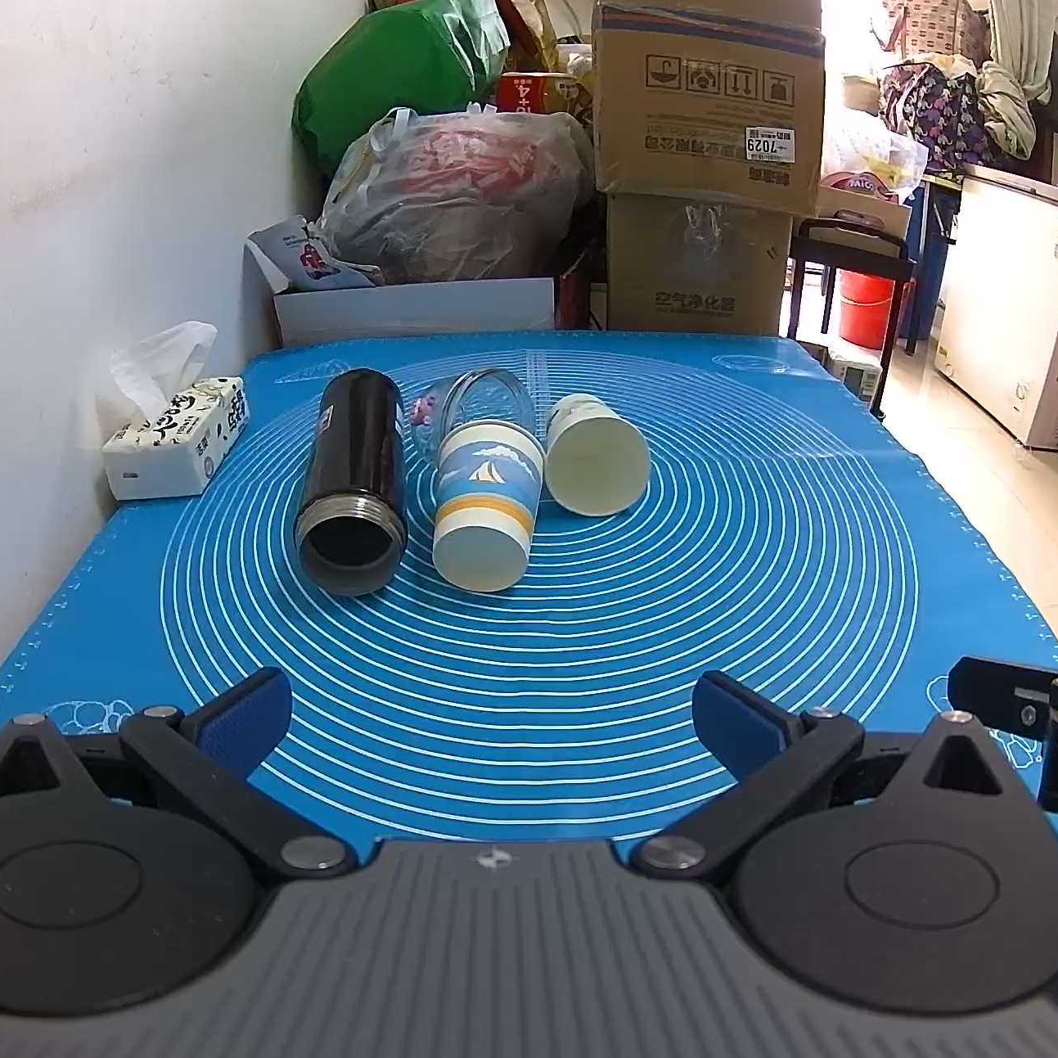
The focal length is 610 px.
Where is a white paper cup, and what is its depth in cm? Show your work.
Pixel: (596, 465)
Edge pixels: (546, 455), (650, 455)
Apparent size = 650 - 546 = 104 px
Real size ~ 6.7 cm
Distance from the camera = focal length * real size / apparent size = 610 * 6.7 / 104 = 39.3 cm
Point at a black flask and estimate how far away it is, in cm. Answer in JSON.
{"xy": [353, 478], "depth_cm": 33.9}
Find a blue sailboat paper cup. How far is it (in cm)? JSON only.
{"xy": [486, 502], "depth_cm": 32.8}
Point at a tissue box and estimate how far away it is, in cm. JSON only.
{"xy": [179, 441], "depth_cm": 42.3}
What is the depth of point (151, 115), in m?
0.428
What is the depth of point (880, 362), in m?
0.791
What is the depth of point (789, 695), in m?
0.271
